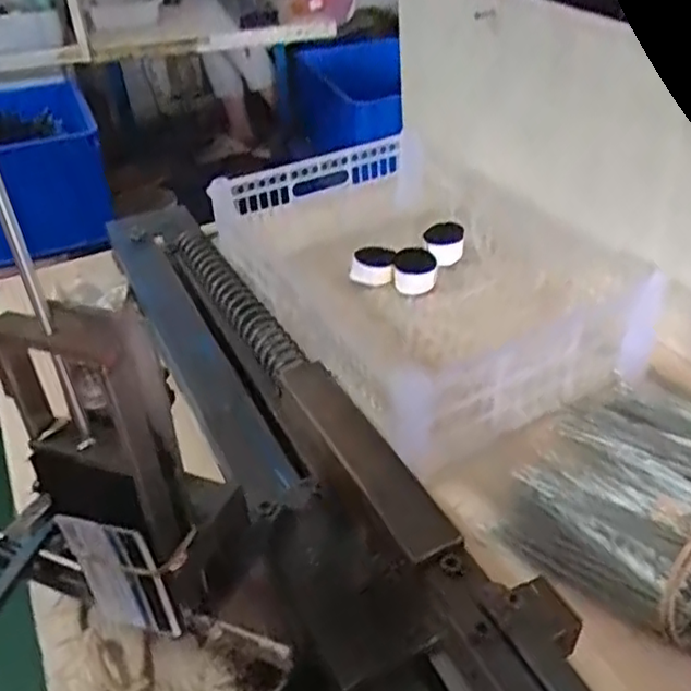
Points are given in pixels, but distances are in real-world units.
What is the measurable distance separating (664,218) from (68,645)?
57.5 centimetres

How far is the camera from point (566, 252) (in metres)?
0.704

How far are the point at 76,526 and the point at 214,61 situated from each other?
1.869 meters

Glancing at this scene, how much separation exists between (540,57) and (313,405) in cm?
45.9

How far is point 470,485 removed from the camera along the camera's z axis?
60.5 cm

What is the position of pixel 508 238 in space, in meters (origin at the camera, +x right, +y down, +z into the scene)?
(0.172, -0.113, 0.759)

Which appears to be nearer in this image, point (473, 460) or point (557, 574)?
point (557, 574)

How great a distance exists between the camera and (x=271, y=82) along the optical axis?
201.4 cm

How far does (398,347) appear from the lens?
70.8 cm

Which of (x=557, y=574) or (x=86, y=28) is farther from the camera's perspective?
(x=86, y=28)

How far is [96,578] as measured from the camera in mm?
410

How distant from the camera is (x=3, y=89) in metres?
1.475

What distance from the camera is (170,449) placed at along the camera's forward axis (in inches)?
13.87

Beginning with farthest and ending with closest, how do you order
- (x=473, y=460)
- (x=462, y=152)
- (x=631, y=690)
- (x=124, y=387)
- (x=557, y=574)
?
1. (x=462, y=152)
2. (x=473, y=460)
3. (x=557, y=574)
4. (x=631, y=690)
5. (x=124, y=387)

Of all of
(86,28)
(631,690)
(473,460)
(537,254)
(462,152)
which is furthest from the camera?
(86,28)

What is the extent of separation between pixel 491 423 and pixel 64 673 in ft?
1.171

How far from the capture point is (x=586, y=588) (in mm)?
485

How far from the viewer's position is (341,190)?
2.695ft

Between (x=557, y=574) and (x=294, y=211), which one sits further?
(x=294, y=211)

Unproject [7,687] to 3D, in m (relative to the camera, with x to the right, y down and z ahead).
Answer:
(-0.534, 0.540, 1.134)

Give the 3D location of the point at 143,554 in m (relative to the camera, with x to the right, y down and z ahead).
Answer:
(-0.104, 0.107, 0.369)

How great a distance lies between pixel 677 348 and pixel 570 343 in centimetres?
12.6

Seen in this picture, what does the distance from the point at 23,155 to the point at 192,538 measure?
1.211 meters
